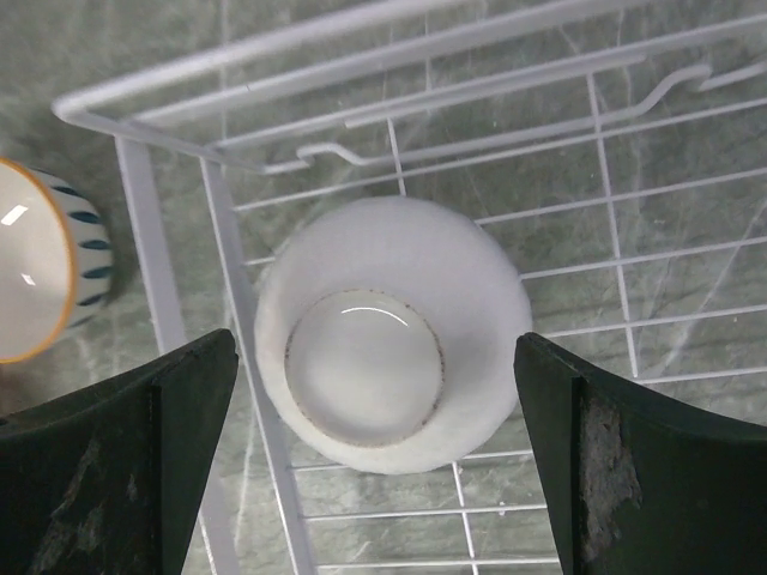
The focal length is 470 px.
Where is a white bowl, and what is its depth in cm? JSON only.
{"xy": [392, 316], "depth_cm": 14.9}
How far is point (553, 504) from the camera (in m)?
0.117
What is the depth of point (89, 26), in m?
0.279
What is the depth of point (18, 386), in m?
0.319
